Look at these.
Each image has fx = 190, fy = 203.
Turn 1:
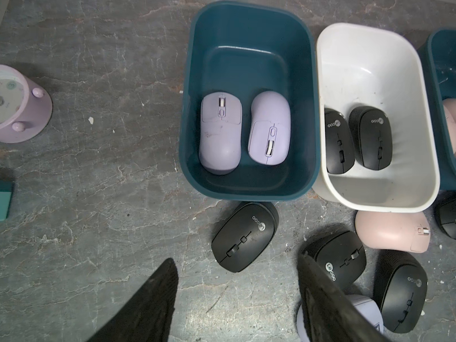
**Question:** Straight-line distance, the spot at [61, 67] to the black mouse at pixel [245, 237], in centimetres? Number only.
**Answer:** 34.5

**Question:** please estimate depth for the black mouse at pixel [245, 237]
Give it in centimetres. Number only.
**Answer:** 23.8

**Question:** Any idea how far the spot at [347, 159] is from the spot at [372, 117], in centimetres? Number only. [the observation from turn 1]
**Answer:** 7.4

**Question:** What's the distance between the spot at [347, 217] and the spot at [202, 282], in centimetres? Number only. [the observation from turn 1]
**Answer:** 22.6

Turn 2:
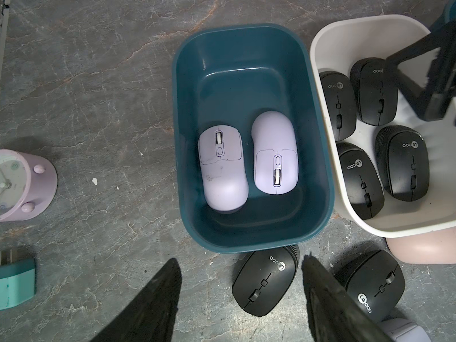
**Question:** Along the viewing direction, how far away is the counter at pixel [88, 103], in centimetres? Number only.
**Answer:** 30.2

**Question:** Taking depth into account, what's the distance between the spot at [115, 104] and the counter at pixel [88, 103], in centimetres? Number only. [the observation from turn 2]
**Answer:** 4.1

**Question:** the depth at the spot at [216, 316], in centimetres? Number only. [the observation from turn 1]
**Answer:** 24.8

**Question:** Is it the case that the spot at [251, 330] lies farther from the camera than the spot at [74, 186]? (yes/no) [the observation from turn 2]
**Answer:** no

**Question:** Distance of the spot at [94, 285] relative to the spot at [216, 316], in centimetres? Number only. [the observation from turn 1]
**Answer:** 15.3

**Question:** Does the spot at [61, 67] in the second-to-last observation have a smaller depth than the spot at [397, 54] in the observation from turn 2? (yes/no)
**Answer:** no

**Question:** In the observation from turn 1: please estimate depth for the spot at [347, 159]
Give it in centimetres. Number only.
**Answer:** 27.1

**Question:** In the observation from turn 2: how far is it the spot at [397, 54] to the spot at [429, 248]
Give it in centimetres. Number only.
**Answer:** 21.0

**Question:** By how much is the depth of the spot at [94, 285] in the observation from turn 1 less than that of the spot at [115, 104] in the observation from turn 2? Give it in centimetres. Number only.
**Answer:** 5.3

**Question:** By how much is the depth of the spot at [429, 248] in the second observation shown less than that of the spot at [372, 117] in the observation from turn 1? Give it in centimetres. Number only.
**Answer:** 6.2

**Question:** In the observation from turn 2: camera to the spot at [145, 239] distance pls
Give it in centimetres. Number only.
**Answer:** 26.8

